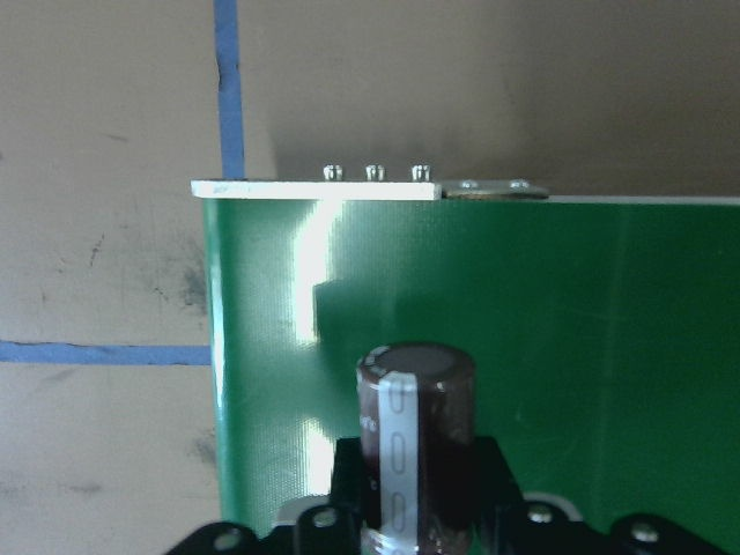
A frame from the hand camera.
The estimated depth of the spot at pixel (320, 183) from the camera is 167 mm.
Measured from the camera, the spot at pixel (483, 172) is 232 mm away.
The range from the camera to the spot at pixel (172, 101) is 238 mm.
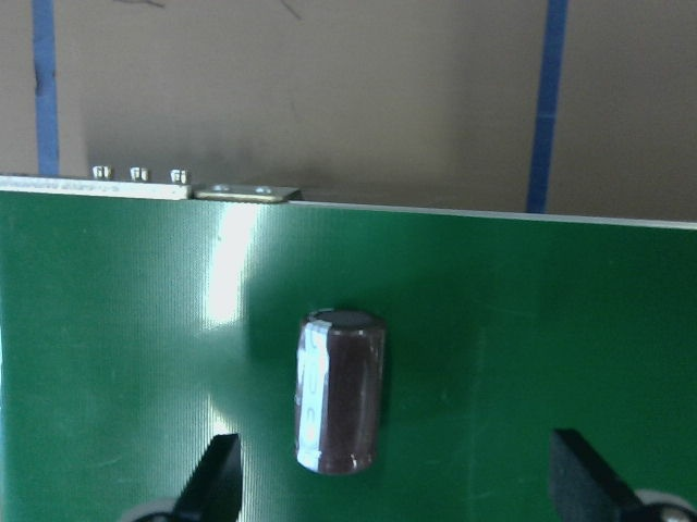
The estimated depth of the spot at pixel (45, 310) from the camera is 189 mm.
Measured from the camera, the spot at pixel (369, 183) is 252 mm away.
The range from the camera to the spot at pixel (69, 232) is 184 mm.
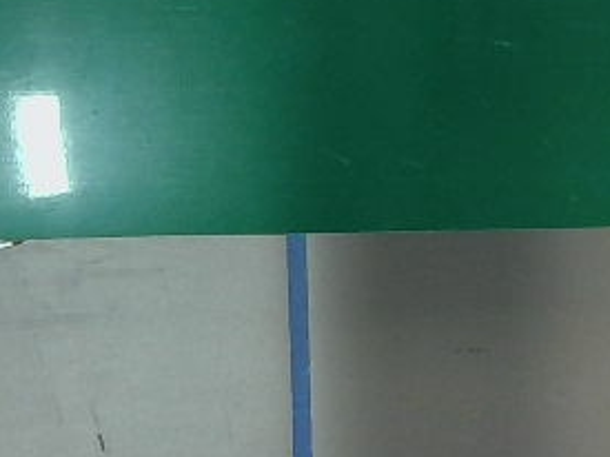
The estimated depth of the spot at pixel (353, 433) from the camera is 540 mm.
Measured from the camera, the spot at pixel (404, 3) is 430 mm away.
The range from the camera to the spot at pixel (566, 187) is 446 mm.
